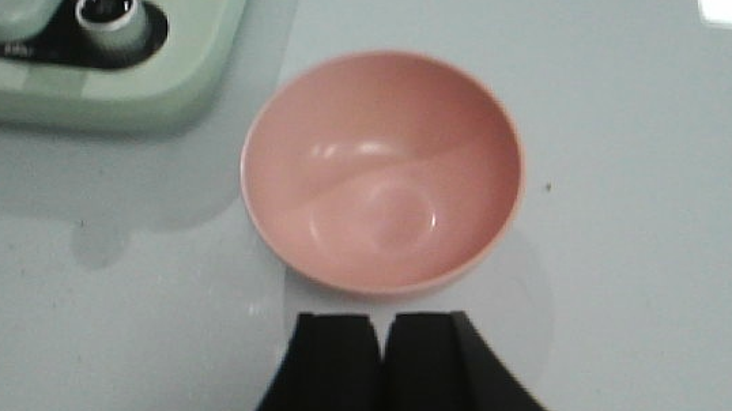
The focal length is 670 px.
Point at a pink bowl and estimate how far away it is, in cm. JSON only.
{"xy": [381, 163], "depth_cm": 36.5}
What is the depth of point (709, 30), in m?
0.437
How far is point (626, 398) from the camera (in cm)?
31.4
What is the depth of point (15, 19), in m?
0.310
